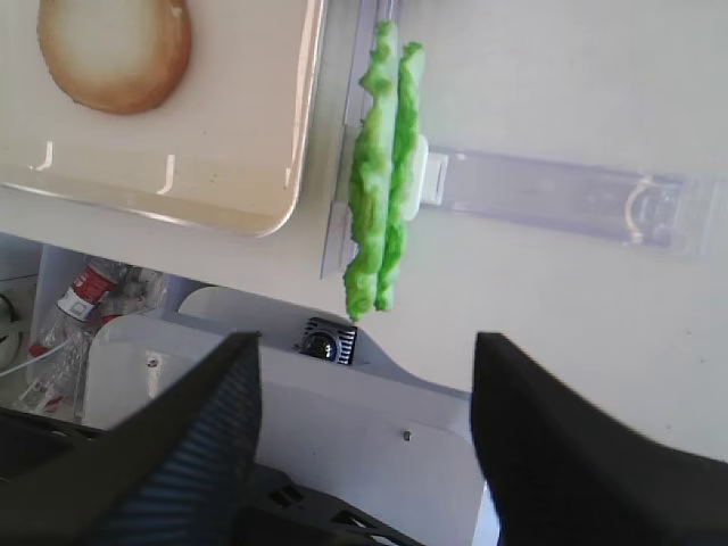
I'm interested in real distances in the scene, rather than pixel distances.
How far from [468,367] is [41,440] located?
373 millimetres

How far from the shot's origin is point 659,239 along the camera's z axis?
0.27 m

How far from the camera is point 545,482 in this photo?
0.262 ft

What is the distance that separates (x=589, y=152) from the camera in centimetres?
27.5

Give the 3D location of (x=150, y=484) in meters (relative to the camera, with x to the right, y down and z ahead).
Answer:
(-0.025, 0.026, 0.064)

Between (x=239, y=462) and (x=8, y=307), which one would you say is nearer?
(x=239, y=462)

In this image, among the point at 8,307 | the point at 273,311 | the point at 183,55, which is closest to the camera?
the point at 183,55

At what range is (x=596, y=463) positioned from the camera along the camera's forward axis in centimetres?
7.0

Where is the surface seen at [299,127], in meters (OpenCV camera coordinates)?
(-0.038, -0.071, 0.311)

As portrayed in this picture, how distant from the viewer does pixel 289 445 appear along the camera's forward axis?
59.1 centimetres

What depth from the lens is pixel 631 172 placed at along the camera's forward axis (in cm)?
27.1

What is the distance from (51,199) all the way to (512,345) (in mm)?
344

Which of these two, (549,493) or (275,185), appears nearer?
(549,493)

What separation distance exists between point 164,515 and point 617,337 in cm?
26.2

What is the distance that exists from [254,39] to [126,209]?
0.12 metres

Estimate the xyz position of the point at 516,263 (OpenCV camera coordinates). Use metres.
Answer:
(0.078, 0.004, 0.291)

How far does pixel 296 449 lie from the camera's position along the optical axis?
0.59 meters

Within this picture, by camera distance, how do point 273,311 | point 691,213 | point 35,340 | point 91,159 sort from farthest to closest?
point 35,340 > point 273,311 > point 91,159 > point 691,213

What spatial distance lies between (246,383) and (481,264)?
208 mm

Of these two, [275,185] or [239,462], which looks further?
[275,185]

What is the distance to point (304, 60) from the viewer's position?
30.6 cm

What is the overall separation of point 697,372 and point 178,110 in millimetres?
313

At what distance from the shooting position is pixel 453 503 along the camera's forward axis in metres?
0.55
